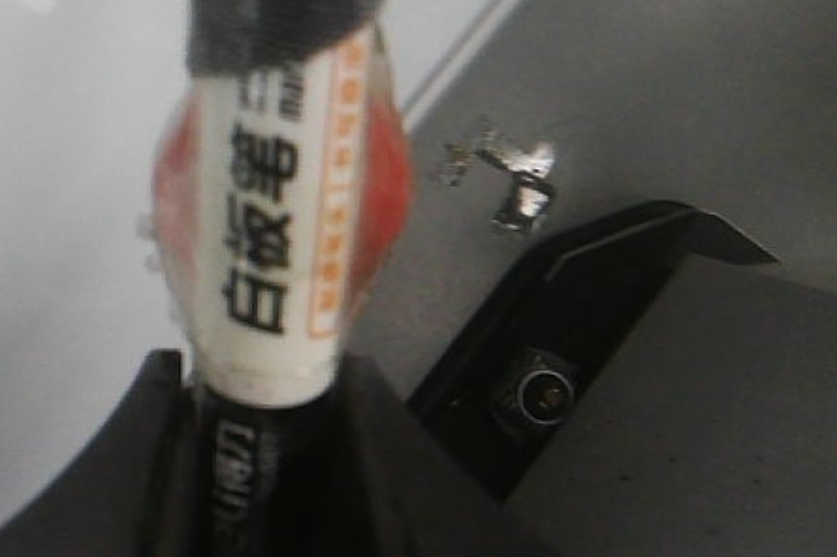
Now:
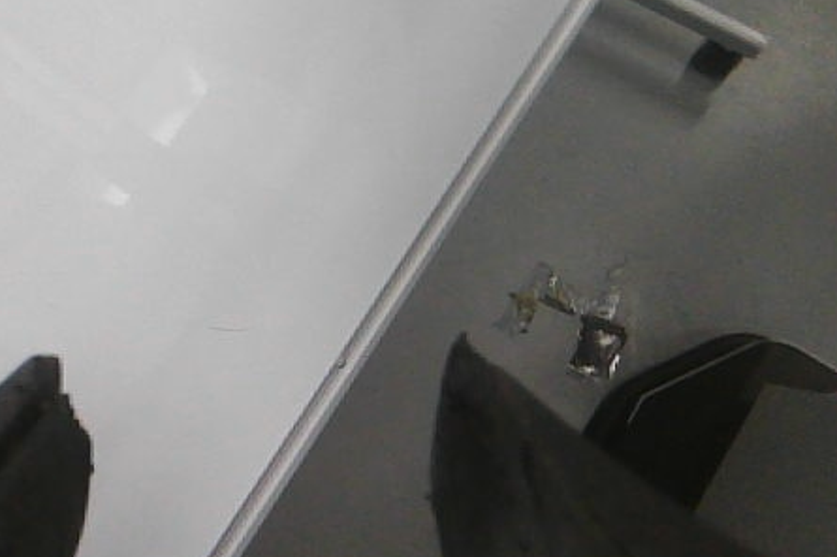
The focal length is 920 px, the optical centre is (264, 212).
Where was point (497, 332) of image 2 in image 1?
[428, 182]
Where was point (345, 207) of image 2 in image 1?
hidden
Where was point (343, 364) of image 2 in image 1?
hidden
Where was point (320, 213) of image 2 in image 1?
hidden
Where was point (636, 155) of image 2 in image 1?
[597, 9]
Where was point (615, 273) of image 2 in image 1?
[556, 130]
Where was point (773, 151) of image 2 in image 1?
[734, 21]
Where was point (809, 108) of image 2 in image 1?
out of view
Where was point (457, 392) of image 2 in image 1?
on the gripper
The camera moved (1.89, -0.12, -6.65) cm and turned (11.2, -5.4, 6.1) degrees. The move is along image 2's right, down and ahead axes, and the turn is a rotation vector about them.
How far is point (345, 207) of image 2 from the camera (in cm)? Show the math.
Same point in image 1: hidden, so can't triangulate
Estimated depth ≈ 40.3 cm
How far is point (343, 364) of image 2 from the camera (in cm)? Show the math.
Same point in image 1: hidden, so can't triangulate
Estimated depth ≈ 43.4 cm
